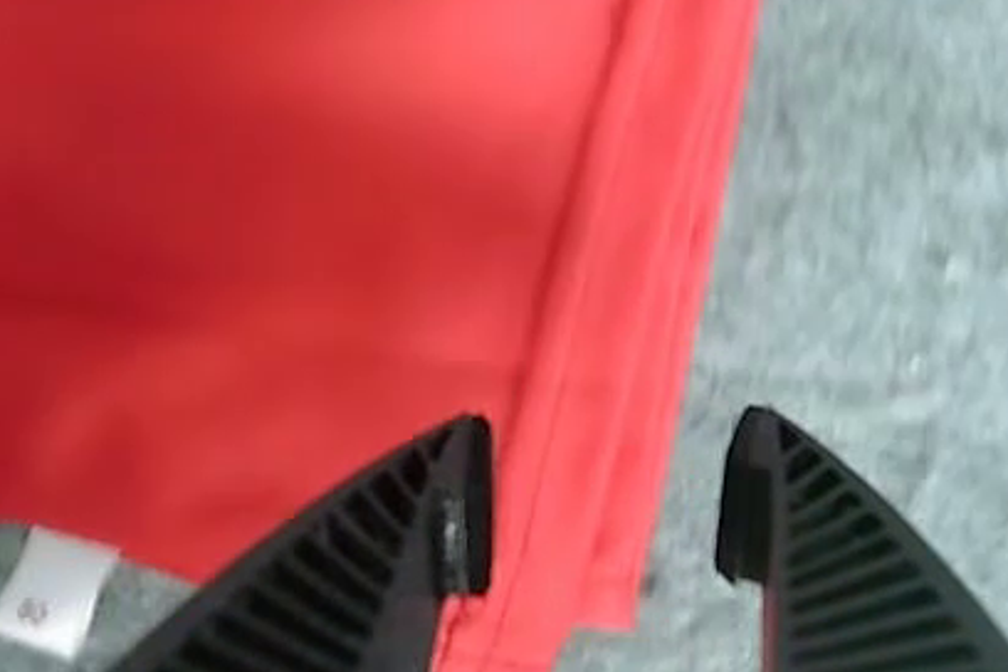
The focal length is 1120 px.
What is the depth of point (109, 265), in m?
0.180
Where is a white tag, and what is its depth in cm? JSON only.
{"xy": [45, 589], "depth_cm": 18.2}
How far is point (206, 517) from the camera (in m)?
0.175
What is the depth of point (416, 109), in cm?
18.2
